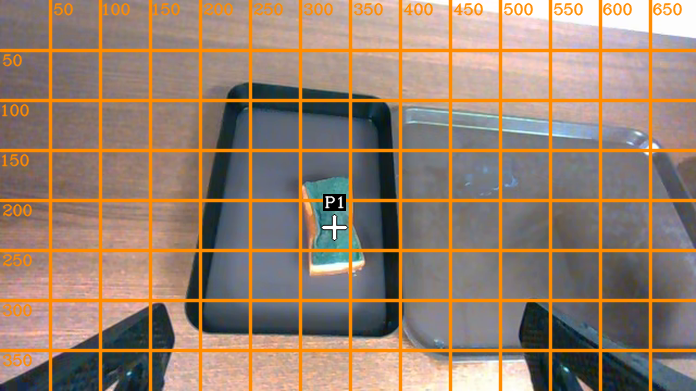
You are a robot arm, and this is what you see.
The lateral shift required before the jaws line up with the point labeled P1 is 1.5 cm left.
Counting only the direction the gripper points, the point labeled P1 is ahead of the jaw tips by 22.9 cm.
